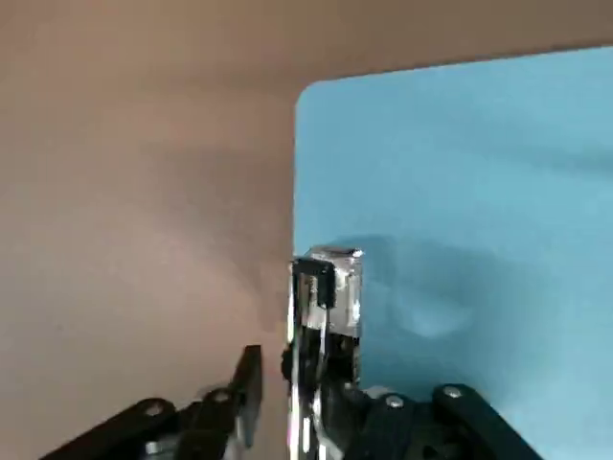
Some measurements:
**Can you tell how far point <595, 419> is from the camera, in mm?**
122mm

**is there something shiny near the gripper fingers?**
yes, there's a shiny object right by the gripper fingers.

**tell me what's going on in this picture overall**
a black gripper reaches in from the bottom of the view, with a shiny silver and black object by its fingers. a flat light blue sheet with a rounded corner takes up the right side, and the rest is a plain brownish surface with soft shadows.

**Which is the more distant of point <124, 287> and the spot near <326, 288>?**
point <124, 287>

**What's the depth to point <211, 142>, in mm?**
174mm

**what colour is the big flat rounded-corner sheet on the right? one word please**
blue

